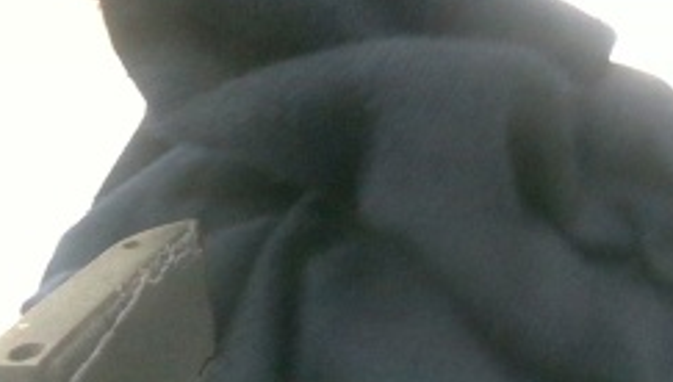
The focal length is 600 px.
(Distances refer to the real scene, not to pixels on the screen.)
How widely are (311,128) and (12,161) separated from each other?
20.7cm

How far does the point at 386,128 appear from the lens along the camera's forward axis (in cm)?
11.3

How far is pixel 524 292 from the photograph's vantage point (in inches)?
4.28

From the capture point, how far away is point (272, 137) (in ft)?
0.378

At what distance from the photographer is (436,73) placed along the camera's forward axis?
4.42 inches

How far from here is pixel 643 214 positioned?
0.126 metres

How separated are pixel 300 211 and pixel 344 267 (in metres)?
0.015

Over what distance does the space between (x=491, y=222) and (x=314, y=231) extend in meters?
0.035

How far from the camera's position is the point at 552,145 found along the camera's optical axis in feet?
0.389

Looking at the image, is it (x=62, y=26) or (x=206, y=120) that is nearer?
(x=206, y=120)

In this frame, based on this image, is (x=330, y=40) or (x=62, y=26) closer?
(x=330, y=40)

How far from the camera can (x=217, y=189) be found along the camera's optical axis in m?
0.127

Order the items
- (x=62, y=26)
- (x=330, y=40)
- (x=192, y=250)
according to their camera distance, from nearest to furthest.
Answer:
(x=192, y=250)
(x=330, y=40)
(x=62, y=26)

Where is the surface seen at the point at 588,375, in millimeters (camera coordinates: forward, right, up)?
(103, 46, -33)

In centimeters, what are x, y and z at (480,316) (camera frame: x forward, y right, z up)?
(10.9, 2.7, -2.3)

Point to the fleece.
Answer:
(427, 125)

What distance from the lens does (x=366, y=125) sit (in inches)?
4.50
